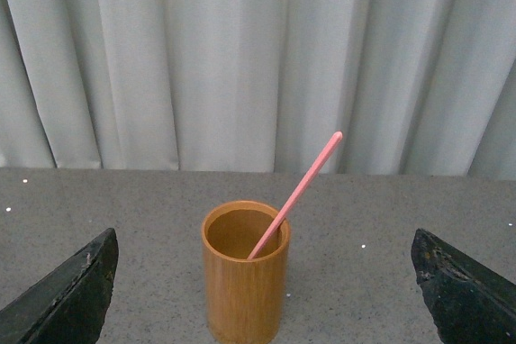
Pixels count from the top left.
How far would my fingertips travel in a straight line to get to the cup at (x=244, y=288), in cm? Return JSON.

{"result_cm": 23.0}

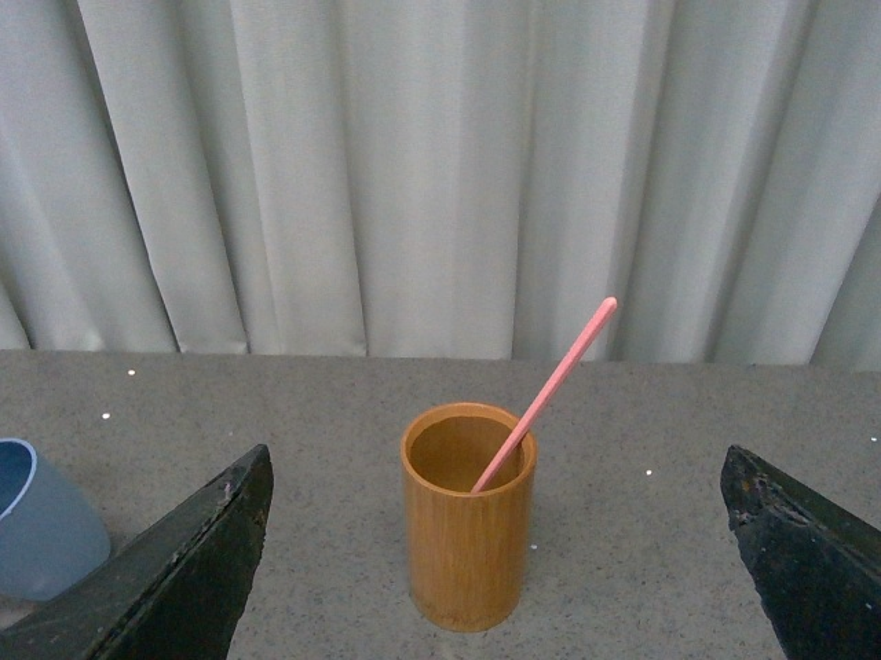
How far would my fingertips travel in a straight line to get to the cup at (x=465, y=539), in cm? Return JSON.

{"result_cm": 23.1}

